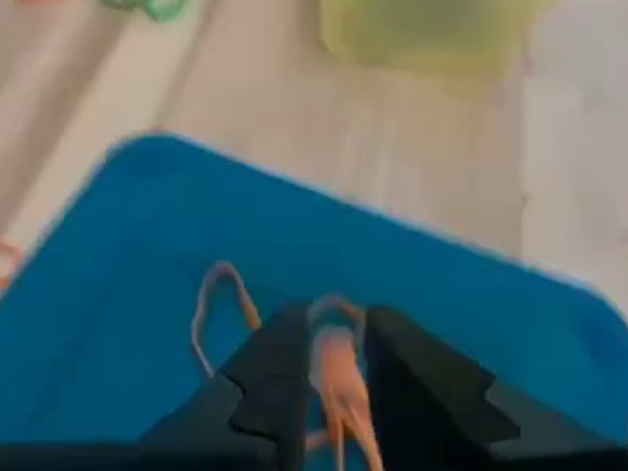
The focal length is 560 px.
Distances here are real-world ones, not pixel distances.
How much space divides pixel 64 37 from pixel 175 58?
0.068m

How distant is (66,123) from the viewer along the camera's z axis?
28.6 cm

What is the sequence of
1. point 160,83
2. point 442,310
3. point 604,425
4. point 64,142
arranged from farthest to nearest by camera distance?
1. point 160,83
2. point 64,142
3. point 442,310
4. point 604,425

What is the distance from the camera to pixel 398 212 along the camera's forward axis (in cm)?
27.4

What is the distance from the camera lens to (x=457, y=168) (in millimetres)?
290

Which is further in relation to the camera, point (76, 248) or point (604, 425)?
point (76, 248)

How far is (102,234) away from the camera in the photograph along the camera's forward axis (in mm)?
211

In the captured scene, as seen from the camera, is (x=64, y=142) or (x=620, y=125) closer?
(x=64, y=142)

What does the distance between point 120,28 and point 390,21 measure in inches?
6.26

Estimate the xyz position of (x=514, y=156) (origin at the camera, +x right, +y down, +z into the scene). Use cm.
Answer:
(10.4, -4.1, 29.7)

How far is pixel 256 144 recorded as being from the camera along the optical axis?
28.8 cm

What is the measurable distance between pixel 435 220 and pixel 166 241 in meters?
0.126

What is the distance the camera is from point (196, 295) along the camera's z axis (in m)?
0.238

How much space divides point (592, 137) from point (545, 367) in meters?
0.160

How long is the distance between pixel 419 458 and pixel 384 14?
26.2cm

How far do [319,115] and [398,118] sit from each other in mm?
43

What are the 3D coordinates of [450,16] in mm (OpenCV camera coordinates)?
(71, -114, 294)

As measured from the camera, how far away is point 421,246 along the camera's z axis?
0.650 ft

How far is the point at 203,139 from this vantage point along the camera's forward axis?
28.8 cm

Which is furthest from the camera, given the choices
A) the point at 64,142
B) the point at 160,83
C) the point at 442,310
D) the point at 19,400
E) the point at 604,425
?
the point at 160,83

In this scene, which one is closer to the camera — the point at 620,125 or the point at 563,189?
the point at 563,189

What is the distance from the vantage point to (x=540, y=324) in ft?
0.656

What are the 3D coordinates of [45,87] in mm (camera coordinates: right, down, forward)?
(-147, -81, 298)
